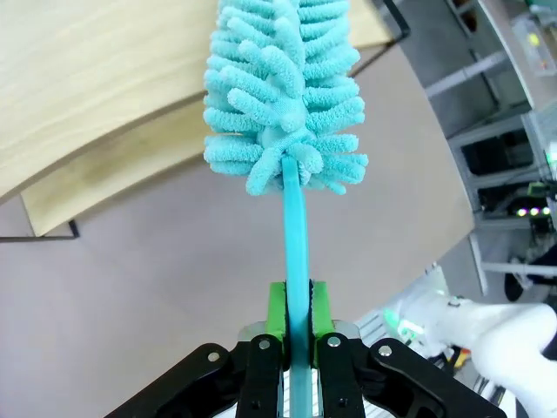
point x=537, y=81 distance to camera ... 105.5 cm.
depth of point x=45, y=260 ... 42.8 cm.
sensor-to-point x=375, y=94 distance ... 62.8 cm.
